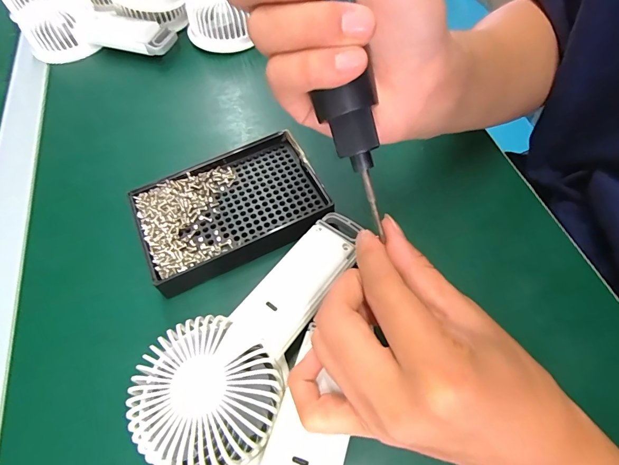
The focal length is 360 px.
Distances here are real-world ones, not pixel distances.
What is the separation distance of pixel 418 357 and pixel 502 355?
0.042 meters

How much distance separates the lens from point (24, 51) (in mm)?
428

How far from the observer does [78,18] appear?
0.394 m

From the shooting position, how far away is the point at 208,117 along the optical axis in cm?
34.9

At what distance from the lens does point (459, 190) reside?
0.950ft

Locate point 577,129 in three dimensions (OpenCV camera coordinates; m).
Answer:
(0.212, -0.081, 0.289)

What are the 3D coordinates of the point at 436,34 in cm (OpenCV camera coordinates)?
(5.6, -8.8, 16.2)

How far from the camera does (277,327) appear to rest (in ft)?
0.701

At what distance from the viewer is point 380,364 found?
0.153 m

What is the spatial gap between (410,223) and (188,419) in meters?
0.196

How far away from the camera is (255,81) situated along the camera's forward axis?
0.372m

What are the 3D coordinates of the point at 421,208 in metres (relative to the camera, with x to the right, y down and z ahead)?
(0.087, -0.018, 0.284)

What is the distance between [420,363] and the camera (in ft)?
0.445

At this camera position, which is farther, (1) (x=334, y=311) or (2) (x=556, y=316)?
(2) (x=556, y=316)

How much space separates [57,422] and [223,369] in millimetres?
128

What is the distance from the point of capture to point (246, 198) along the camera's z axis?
0.284m

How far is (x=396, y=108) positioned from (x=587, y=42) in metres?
0.179

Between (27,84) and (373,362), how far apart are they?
48.6cm

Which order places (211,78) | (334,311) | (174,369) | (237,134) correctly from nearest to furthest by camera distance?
(334,311), (174,369), (237,134), (211,78)

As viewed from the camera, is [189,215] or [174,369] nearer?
[174,369]

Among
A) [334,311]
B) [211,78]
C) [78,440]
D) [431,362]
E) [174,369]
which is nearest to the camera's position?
[431,362]

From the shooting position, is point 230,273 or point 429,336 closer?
point 429,336

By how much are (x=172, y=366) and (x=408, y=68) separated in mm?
193
